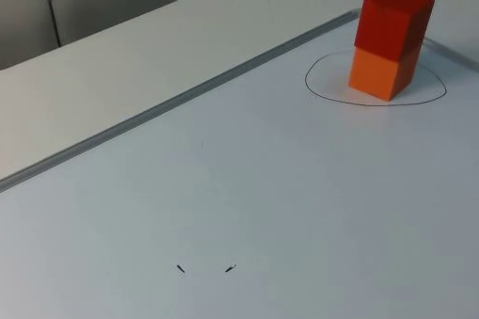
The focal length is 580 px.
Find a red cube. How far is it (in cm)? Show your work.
Position in the image: (391, 27)
Edges: (359, 19), (425, 33)
Size in the image = sqrt((425 - 359)^2 + (33 - 19)^2) = 67 px
Real size ≈ 6.7 cm
Depth = focal length * real size / size in the image = 580 * 6.7 / 67 = 58.0 cm
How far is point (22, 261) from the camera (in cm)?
50.5
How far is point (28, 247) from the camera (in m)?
0.514
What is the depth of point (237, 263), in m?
0.487
